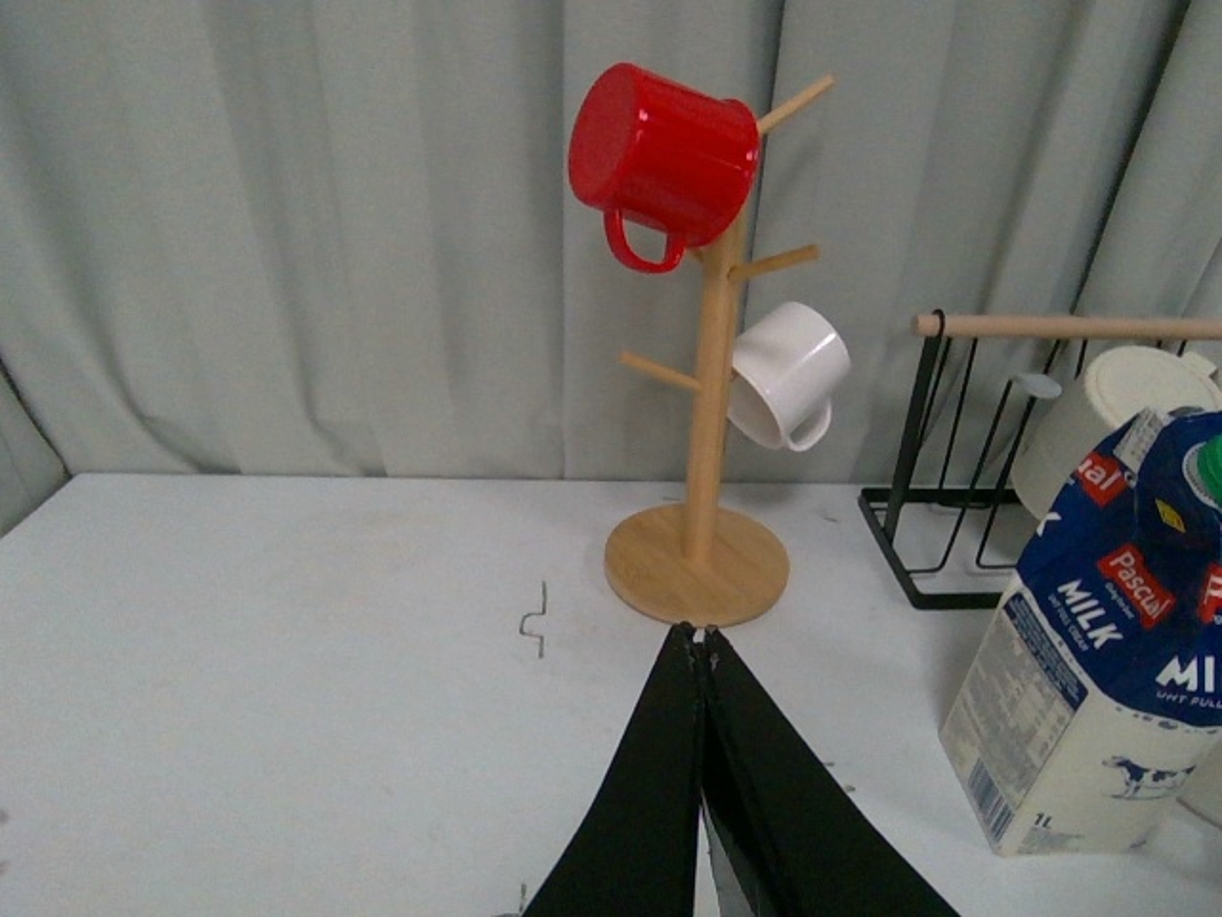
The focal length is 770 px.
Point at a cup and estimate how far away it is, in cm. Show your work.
Location: (791, 358)
Edges: (762, 443), (808, 308)
Span in pixels = √((808 − 762)² + (443 − 308)²) = 143 px
Physical span ≈ 8.9 cm
Distance = focal length × physical span ÷ span in pixels = 770 × 8.9 ÷ 143 = 47.9 cm
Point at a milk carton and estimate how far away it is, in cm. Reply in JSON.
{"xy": [1083, 717], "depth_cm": 29.7}
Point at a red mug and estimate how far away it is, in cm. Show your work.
Location: (663, 157)
Edges: (624, 265), (686, 86)
Span in pixels = √((686 − 624)² + (265 − 86)²) = 189 px
Physical span ≈ 8.3 cm
Distance = focal length × physical span ÷ span in pixels = 770 × 8.3 ÷ 189 = 33.8 cm
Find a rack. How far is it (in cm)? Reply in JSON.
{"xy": [1173, 333], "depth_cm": 47.7}
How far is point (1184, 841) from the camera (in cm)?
35.8
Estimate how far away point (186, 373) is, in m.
0.549
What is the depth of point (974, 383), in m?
0.541
